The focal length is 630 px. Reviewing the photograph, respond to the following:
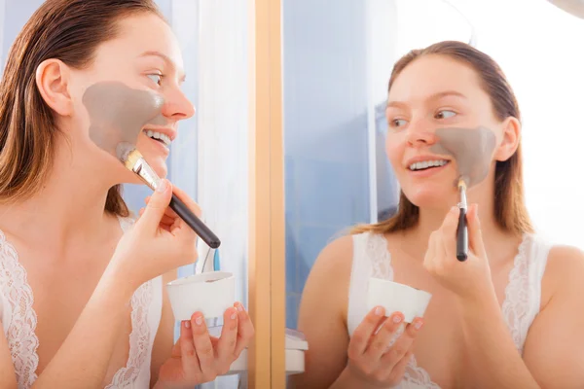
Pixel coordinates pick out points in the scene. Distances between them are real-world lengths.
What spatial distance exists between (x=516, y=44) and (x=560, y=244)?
0.33 m

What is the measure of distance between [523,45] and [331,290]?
509 millimetres

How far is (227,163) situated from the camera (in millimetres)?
975

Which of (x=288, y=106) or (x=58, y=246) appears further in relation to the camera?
(x=288, y=106)

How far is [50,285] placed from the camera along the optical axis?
814 millimetres

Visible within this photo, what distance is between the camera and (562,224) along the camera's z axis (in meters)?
0.99

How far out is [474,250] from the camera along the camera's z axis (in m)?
0.94

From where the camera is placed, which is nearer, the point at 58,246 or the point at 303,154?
the point at 58,246

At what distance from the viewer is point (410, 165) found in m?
0.98

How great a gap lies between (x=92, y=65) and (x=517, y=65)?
0.66 metres

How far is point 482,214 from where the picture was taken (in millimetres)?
972

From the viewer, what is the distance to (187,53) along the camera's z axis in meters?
0.93

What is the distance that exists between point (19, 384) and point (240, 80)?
54 centimetres

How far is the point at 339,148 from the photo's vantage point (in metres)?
1.02

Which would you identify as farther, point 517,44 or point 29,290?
point 517,44

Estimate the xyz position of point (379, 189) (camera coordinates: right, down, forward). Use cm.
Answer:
(14, -1, 100)

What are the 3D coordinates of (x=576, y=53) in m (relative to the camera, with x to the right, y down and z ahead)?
(0.47, -0.24, 1.04)

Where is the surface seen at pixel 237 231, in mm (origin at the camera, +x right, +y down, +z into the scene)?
(-84, 58, 969)

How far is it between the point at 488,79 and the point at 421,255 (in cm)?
30

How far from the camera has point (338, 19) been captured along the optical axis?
3.40 feet

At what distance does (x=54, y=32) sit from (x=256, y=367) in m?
0.55
